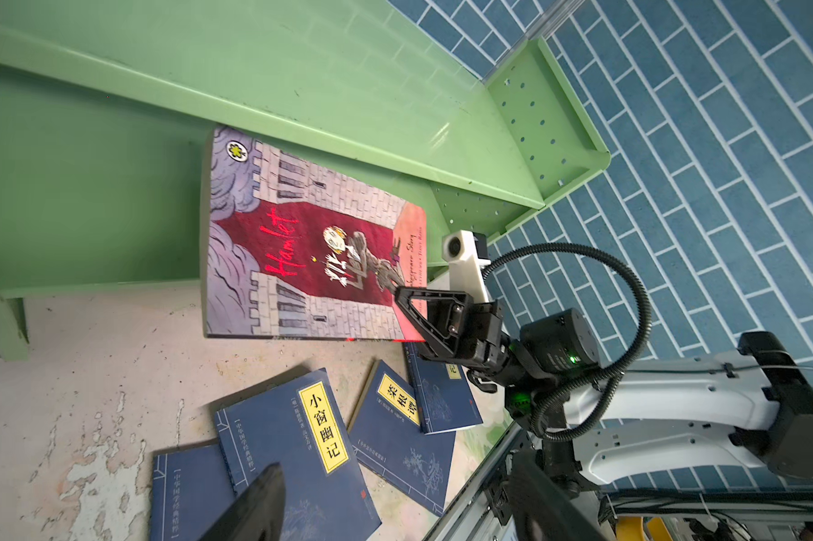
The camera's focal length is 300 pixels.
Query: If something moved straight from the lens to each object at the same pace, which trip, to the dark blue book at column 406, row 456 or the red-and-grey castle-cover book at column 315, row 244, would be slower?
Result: The dark blue book
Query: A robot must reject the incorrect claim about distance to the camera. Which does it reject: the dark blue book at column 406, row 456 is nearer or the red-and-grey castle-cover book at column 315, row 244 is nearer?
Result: The dark blue book is nearer
